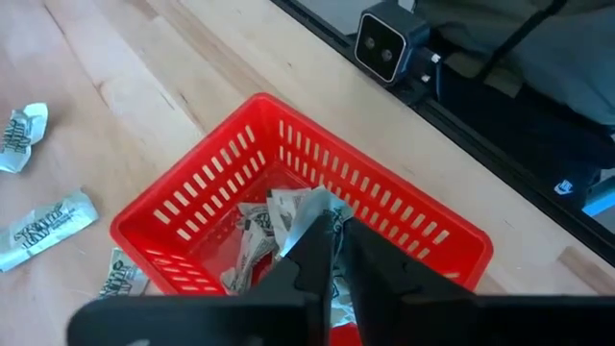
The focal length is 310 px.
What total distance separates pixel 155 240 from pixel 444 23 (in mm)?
530

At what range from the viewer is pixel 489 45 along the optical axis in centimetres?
45.3

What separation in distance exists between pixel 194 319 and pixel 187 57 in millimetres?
293

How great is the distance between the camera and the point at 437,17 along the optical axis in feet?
1.68

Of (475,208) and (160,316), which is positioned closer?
(160,316)

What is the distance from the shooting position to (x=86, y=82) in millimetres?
269

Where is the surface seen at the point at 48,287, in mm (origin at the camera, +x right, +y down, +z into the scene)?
(-163, 70, 191)

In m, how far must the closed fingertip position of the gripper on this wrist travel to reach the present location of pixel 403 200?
0.07

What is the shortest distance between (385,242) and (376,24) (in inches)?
7.57

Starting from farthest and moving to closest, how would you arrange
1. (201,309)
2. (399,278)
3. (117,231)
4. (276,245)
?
1. (276,245)
2. (117,231)
3. (399,278)
4. (201,309)

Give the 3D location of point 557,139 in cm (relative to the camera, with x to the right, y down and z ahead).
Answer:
(34.2, -5.0, 42.6)

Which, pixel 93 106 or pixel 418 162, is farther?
pixel 93 106

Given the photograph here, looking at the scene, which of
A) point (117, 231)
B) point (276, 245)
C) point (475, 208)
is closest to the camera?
point (117, 231)

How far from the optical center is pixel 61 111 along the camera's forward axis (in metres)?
0.26

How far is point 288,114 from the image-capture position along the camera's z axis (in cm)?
18.1

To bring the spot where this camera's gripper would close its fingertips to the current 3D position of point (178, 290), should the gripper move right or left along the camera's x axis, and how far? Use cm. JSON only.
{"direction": "left", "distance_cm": 6.9}

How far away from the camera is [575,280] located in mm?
189

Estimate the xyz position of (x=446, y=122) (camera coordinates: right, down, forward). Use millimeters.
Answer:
(106, -42, 243)

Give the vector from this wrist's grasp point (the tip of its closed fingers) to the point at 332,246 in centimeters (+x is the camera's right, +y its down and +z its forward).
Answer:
(-0.4, 0.0, -2.6)

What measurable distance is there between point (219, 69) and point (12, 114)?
0.17 metres

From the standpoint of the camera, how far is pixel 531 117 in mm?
435

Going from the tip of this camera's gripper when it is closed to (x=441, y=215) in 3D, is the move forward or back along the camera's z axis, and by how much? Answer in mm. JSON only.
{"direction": "forward", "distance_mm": 42}

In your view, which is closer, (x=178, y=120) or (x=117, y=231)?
(x=117, y=231)

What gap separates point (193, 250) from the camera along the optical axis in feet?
0.65

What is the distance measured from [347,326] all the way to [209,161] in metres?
0.12

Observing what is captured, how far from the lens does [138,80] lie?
0.27 m

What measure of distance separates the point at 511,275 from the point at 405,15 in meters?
0.19
